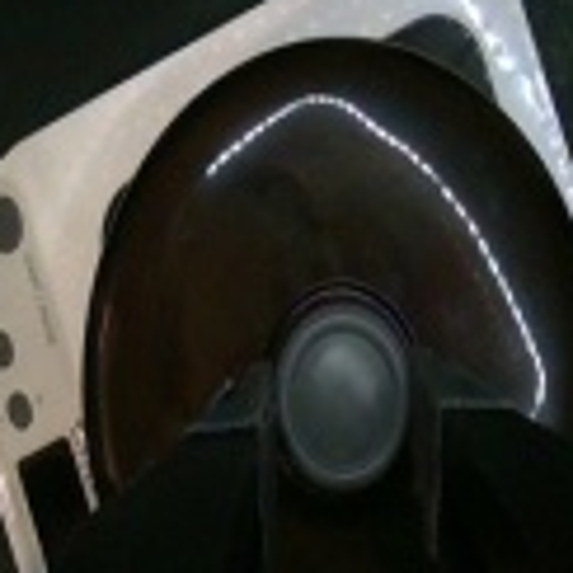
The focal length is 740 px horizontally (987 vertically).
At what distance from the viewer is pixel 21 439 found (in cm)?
21.9

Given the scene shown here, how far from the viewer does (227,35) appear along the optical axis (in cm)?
21.0

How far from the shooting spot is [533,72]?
8.23 inches

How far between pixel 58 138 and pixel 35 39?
0.165 ft

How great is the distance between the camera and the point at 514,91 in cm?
20.9

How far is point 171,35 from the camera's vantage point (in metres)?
0.244

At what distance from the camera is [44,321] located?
216mm

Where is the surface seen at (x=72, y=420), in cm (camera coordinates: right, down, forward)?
(-6.3, 3.0, 21.6)

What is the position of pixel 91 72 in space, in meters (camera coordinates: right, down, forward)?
(-0.064, -0.053, 0.246)

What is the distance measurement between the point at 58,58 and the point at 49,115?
1.4 centimetres

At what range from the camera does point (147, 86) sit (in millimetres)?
210

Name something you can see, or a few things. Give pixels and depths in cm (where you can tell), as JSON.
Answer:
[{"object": "white toy stove", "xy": [467, 2], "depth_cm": 21.0}, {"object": "dark round lid", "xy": [401, 204]}]

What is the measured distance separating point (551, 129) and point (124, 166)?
0.121 m

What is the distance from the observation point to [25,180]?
21.4 cm
